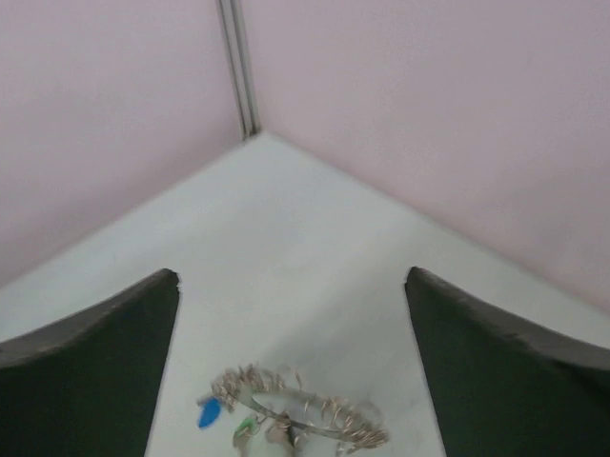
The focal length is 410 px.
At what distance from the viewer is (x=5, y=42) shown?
510 mm

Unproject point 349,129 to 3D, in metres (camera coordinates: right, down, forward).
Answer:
(0.071, -0.159, 0.663)

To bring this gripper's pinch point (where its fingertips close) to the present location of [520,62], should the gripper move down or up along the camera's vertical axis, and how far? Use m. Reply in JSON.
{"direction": "up", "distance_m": 0.187}

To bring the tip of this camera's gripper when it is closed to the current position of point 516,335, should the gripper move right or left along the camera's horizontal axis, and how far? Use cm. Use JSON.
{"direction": "right", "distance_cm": 4.9}

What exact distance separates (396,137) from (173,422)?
1.539 feet

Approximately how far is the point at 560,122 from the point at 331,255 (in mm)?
320

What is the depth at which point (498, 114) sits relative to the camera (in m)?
0.47

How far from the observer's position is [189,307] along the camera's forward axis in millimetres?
548

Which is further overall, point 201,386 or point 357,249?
point 357,249

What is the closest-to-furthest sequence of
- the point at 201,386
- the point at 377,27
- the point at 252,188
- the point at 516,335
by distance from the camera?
the point at 516,335
the point at 201,386
the point at 377,27
the point at 252,188

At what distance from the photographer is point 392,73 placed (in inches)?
21.30

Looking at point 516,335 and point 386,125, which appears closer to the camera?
point 516,335

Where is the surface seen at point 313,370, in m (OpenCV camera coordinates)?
(0.009, 0.167, 0.479)

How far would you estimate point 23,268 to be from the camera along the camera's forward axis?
0.67 m

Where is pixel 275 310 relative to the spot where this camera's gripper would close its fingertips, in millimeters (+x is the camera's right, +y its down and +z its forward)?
(-34, 91, 390)

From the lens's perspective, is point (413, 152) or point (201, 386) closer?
point (201, 386)

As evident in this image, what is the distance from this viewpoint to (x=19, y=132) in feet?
1.88

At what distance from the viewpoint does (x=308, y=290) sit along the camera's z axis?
55.7cm

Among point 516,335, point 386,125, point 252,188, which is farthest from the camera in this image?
point 252,188

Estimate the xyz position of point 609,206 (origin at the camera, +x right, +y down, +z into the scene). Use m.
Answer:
(0.321, -0.024, 0.437)

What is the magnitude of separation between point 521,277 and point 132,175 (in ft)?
2.14

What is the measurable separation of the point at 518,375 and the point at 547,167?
0.46 metres

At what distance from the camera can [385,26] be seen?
50.9cm

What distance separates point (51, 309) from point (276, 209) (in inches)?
14.06

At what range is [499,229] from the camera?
1.829 feet

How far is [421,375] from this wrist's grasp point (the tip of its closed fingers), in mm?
378

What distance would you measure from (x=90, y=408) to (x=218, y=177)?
0.68 meters
